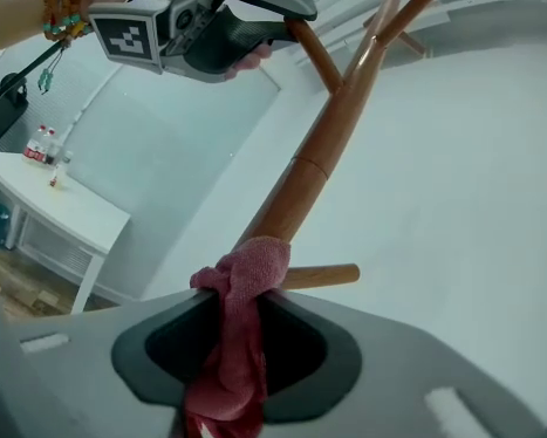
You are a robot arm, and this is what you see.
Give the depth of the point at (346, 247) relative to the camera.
0.691 m
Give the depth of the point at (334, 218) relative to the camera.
0.792 m
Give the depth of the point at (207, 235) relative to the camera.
1.364 m
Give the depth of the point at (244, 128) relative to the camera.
1.320 m
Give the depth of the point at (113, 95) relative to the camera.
0.722 m
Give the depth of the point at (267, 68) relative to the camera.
1.258 m
